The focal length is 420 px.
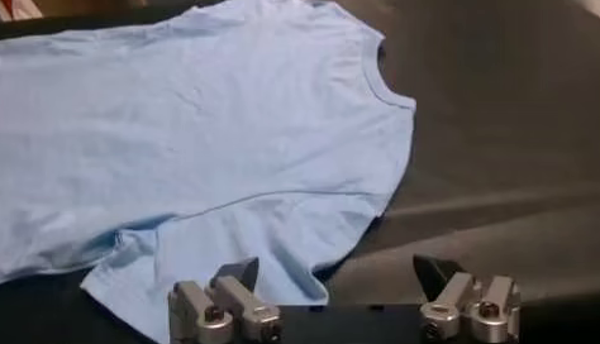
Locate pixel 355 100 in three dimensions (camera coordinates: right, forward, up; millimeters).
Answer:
(55, 415, 72)

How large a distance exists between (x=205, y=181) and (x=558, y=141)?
1.003 ft

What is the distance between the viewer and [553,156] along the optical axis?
339 mm

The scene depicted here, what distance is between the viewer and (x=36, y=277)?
0.30m

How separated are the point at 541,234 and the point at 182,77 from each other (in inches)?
15.21

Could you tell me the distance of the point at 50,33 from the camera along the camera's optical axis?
0.59 m

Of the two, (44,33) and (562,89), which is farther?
(44,33)

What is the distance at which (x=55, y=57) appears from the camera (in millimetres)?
535

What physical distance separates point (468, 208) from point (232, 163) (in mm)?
196

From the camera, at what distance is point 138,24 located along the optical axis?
23.23 inches

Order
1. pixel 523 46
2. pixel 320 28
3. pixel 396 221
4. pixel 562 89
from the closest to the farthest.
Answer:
pixel 396 221
pixel 562 89
pixel 523 46
pixel 320 28

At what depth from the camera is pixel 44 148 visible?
1.326 feet

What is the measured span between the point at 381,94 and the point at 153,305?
28.3 centimetres

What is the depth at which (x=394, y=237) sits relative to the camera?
0.29m

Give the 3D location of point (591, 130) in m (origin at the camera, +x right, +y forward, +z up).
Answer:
(0.260, 0.357, 0.037)

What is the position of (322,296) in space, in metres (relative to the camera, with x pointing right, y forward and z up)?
(0.014, 0.260, -0.078)

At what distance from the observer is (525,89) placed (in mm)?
411

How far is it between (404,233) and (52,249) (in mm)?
251

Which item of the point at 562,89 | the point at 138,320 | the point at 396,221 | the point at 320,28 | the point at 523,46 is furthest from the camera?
the point at 320,28

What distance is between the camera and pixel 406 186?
0.33 metres

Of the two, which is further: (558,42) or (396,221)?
(558,42)

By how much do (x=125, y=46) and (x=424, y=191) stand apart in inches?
16.91

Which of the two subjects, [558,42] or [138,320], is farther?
[558,42]
